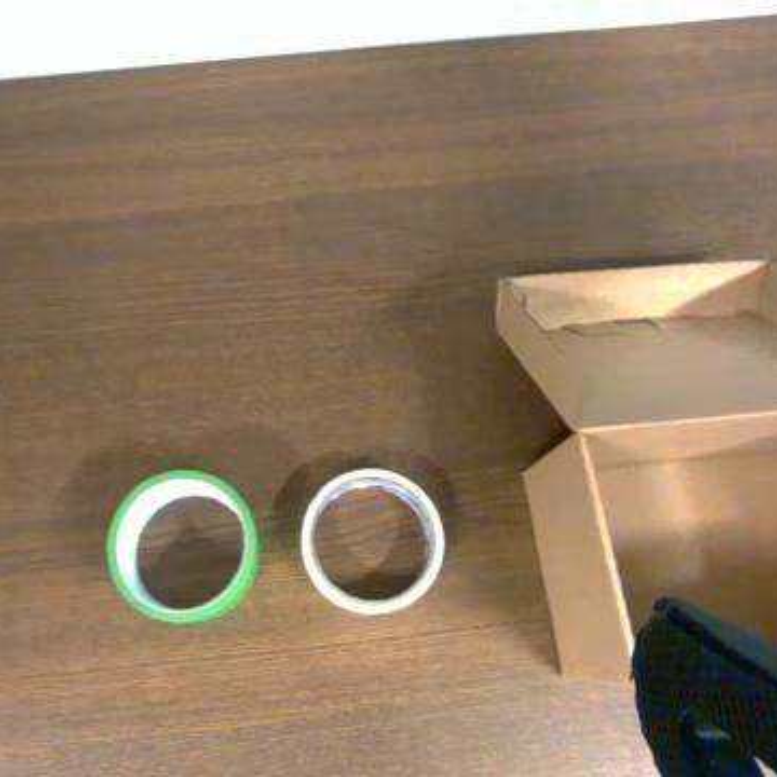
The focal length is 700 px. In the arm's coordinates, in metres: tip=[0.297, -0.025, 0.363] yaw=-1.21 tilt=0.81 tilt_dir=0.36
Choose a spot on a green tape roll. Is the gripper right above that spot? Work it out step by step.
Green tape roll: at (184, 484)
Going straight down, the gripper lands at: (303, 650)
Error right in the picture ≈ -0.076 m
Error up in the picture ≈ 0.097 m
Picture right, in the arm's axes = (cos(yaw), sin(yaw)) = (cos(-1.21), sin(-1.21)) = (0.353, -0.936)
Picture up, in the arm's axes = (-sin(yaw), cos(yaw)) = (0.936, 0.353)
Move = error right · picture right + error up · picture up = -0.076 · (0.353, -0.936) + 0.097 · (0.936, 0.353) = (0.064, 0.105) m
New position = tip + move = (0.297, -0.025) + (0.064, 0.105) = (0.361, 0.080) m
Distance to move = √(0.064² + 0.105²) = 0.123 m
Lined up (within 0.02 m)? 0.123 ≥ 0.02, so no
